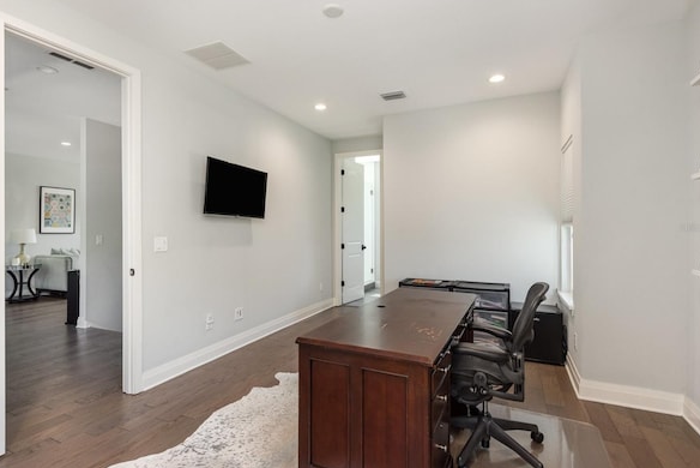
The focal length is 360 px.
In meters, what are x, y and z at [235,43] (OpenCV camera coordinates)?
(-0.90, -1.49, 2.75)

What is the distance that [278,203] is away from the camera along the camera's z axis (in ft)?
14.9

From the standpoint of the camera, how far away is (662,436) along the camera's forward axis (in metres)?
2.29

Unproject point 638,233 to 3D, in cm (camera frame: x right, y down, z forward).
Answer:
(206, -1, 263)

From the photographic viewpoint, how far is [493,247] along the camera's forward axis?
4.15 metres

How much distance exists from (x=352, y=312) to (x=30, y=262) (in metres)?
7.41

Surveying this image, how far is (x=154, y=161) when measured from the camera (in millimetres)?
2845

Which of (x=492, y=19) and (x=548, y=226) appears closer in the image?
(x=492, y=19)

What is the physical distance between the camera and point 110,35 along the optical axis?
8.25ft

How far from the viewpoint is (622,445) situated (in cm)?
219

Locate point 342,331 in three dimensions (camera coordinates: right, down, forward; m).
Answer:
(-0.04, 0.48, 1.76)

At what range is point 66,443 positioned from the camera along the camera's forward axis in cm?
209

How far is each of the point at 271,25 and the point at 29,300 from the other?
22.4 feet

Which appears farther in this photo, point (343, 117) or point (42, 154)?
point (42, 154)

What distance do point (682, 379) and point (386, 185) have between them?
10.4ft

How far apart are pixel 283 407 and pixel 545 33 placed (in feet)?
10.9

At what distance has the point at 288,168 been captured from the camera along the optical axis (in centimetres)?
471

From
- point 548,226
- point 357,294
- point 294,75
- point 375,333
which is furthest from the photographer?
point 357,294

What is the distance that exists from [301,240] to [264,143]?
4.78 feet

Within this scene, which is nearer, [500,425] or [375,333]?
[375,333]

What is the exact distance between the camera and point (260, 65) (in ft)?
10.3

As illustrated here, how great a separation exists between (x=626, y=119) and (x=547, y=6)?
101cm

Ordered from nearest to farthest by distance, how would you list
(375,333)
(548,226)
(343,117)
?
(375,333), (548,226), (343,117)
